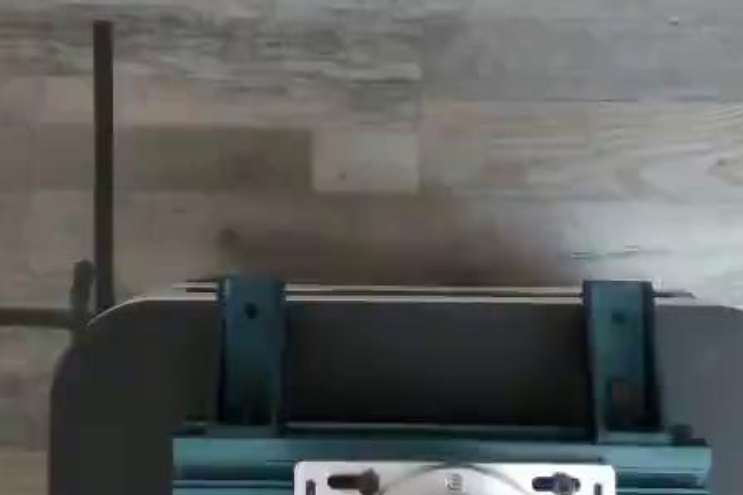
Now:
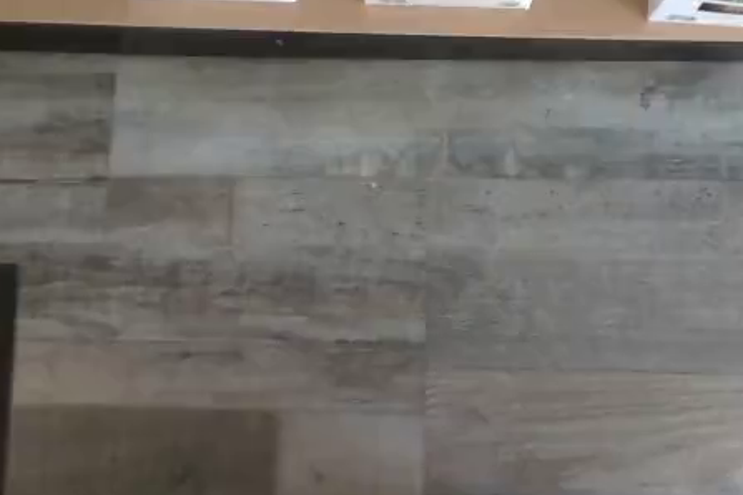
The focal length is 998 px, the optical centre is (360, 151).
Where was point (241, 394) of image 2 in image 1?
[284, 118]
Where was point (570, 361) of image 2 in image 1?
[528, 93]
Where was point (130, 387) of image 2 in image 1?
[201, 113]
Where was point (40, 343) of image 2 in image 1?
[132, 79]
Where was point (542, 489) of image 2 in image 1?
[504, 183]
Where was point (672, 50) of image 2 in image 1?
out of view
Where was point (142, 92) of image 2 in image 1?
out of view
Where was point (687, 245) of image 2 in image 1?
[621, 6]
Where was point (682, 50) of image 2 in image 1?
out of view
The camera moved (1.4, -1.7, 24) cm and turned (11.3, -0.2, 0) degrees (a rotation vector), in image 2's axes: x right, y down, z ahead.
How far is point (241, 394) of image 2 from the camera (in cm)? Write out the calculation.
Same point in image 1: (284, 118)
Lens distortion: small
Corrected for the turn = (284, 118) rotated by (-11.3, 0.2, 0) degrees = (287, 316)
Parallax in y = 316 - 394 = -78 px
Pixels from centre = 316 - 151 = 165 px
Depth = (focal length · move down - pixels from centre · move ahead) / parallax = (998 · (-1.7) - 165 · 24) / (-78) = (-1696.6 - 3960) / (-78) = -5656.6 / (-78) = 72.5 cm
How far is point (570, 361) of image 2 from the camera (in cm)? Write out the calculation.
Same point in image 1: (528, 93)
Lens distortion: small
Corrected for the turn = (528, 93) rotated by (-11.3, 0.2, 0) degrees = (533, 291)
Parallax in y = 291 - 361 = -70 px
Pixels from centre = 291 - 151 = 140 px
Depth = (focal length · move down - pixels from centre · move ahead) / parallax = (998 · (-1.7) - 140 · 24) / (-70) = (-1696.6 - 3360) / (-70) = -5056.6 / (-70) = 72.2 cm
